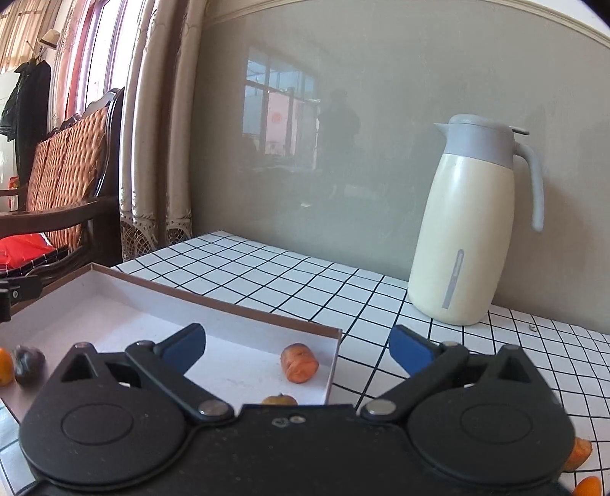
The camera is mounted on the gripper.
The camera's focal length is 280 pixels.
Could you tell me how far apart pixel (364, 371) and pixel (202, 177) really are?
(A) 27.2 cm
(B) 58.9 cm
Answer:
(B)
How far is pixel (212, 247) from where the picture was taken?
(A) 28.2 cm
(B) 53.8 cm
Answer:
(B)
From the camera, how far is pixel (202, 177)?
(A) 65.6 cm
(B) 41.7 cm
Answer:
(A)
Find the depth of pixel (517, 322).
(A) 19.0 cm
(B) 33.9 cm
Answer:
(B)
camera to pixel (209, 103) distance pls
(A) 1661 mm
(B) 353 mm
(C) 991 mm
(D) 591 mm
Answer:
(D)
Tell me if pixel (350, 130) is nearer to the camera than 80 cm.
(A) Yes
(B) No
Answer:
(A)
